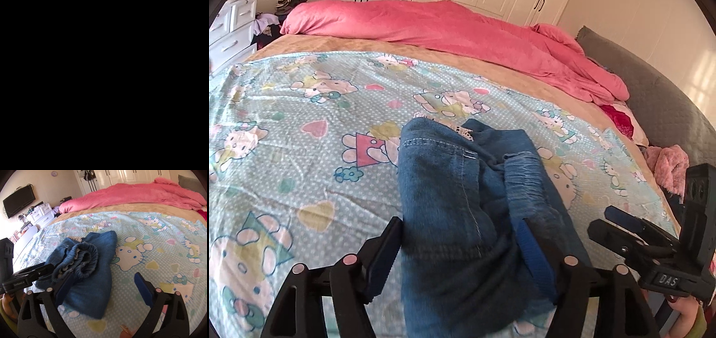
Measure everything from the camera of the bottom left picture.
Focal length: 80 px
nearer the camera, the spot at (41, 238) or the spot at (63, 200) ... The spot at (41, 238)
farther of the gathered elastic waistband at (82, 257) and the spot at (128, 303) ... The gathered elastic waistband at (82, 257)
closer: the spot at (133, 246) or the spot at (135, 260) ... The spot at (135, 260)
the spot at (158, 220) or the spot at (94, 316) nearer camera ... The spot at (94, 316)
the spot at (94, 316) to the gathered elastic waistband at (82, 257) dist ... 12 cm
the spot at (128, 303) distance from the spot at (41, 238) ... 65 cm
